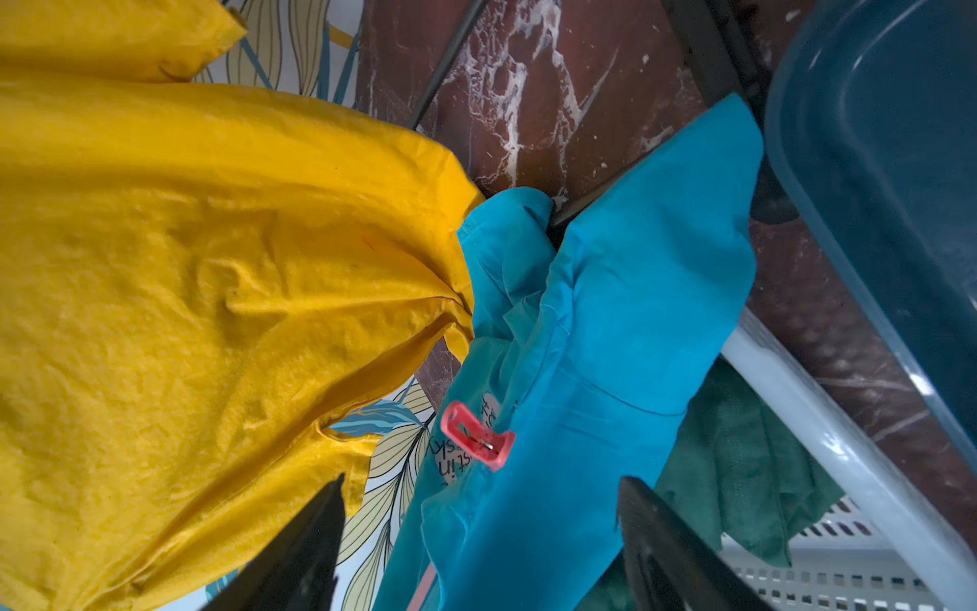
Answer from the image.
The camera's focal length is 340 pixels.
To land the fingertips on the turquoise shirt at (635,297), translate the gripper 3.1 in to the right, 0.5 in up and 3.7 in forward.
